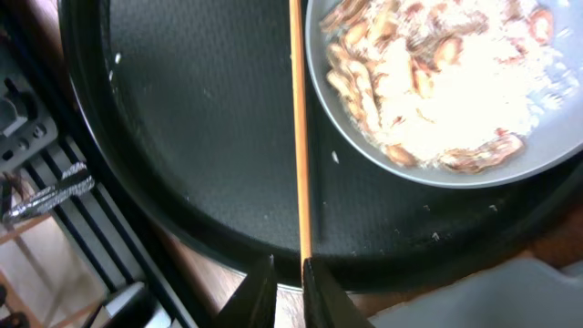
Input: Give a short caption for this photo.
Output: Gripper view of a black tray and bowl
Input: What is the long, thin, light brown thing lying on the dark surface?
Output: A thin wooden stick
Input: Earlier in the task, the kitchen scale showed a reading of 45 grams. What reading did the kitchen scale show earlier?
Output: The kitchen scale showed 45 grams.
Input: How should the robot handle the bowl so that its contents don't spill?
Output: Keep it level and move it slowly and smoothly.
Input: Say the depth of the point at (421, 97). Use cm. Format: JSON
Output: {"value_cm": 18.3}
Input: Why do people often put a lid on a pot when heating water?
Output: A lid keeps the heat in, so the water boils sooner.
